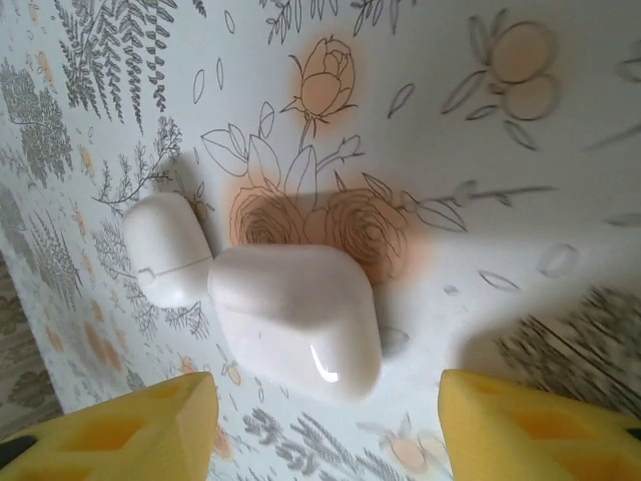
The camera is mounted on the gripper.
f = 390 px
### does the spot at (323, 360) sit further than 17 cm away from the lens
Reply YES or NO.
NO.

